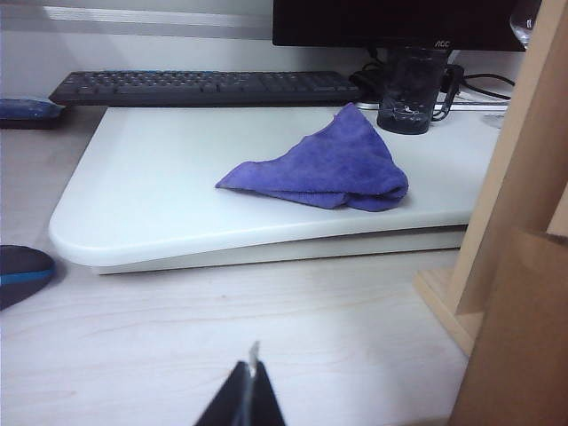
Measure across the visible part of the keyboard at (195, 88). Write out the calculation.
Physical size ≈ 43.2 cm
Edge pixels: (56, 88), (358, 88)
Size in pixels = 358 - 56 = 302 px
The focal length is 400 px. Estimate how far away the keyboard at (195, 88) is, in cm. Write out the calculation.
Distance = focal length * physical size / size in pixels = 400 * 43.2 / 302 = 57.2 cm
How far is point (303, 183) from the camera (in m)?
0.352
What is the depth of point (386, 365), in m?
0.293
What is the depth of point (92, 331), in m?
0.300
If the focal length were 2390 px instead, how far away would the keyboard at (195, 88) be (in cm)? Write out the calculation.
Distance = focal length * physical size / size in pixels = 2390 * 43.2 / 302 = 341.9 cm
